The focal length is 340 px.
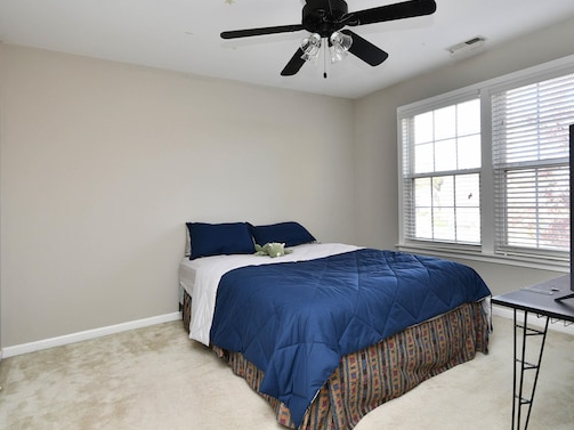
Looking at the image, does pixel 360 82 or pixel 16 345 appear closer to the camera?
pixel 16 345

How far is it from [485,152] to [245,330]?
2.87 m

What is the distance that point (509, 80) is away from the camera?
10.3 ft

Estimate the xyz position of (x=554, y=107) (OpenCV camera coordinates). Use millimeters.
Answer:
(2266, -912, 2912)

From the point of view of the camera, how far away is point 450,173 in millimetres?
3745

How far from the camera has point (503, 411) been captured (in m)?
1.92

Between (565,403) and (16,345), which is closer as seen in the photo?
(565,403)

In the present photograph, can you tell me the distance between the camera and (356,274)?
2390mm

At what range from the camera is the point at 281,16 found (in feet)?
8.35

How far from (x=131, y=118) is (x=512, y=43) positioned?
11.9 feet

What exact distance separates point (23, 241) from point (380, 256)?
9.86 ft

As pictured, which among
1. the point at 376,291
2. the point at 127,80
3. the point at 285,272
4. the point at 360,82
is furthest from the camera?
the point at 360,82

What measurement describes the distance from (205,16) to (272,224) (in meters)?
2.28

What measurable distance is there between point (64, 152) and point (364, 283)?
2757 millimetres

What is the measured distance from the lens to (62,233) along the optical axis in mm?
3000

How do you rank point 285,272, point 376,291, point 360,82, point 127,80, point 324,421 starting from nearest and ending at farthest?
1. point 324,421
2. point 376,291
3. point 285,272
4. point 127,80
5. point 360,82

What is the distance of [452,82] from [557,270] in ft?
6.80

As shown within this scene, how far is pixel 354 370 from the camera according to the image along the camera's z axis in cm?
184

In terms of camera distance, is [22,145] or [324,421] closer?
[324,421]

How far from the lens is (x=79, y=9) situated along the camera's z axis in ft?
7.84

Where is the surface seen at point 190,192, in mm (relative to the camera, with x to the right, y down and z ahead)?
(-1018, -241, 3591)

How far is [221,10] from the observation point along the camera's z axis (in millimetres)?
2459

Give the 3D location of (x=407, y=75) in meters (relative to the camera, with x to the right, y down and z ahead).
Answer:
(1.38, -1.59, 3.89)
